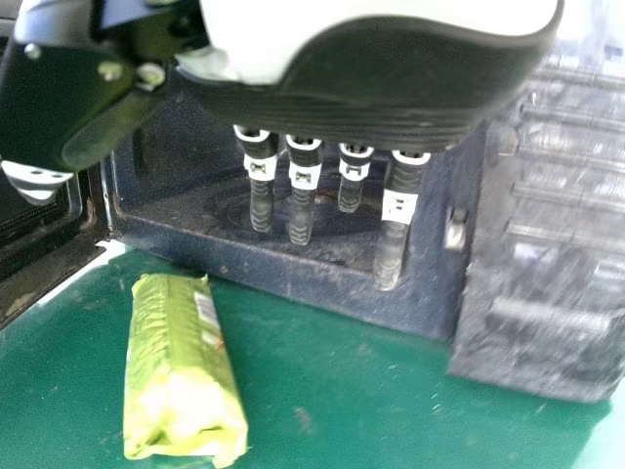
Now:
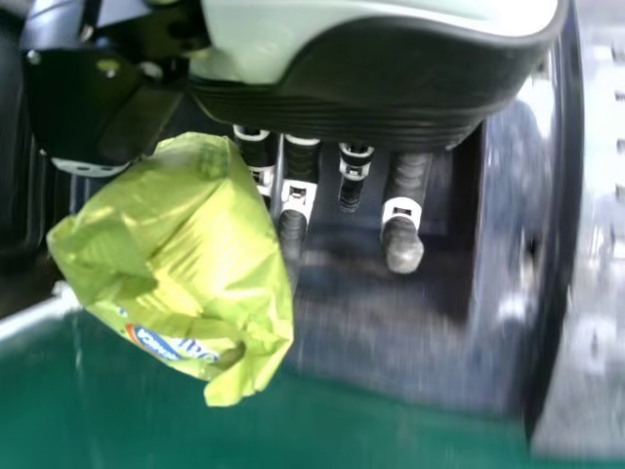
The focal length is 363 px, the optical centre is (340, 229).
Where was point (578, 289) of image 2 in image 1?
[481, 260]
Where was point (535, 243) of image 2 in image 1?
[459, 217]
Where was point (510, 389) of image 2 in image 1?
[441, 323]
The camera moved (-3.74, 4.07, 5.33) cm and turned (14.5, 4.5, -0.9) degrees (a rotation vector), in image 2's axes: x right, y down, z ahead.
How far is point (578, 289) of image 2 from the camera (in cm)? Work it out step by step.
Same point in image 1: (481, 260)
Lens distortion: too large to triangulate
Depth ≈ 13.2 cm
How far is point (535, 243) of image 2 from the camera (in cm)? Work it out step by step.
Same point in image 1: (459, 217)
Lens distortion: too large to triangulate
Depth ≈ 15.7 cm
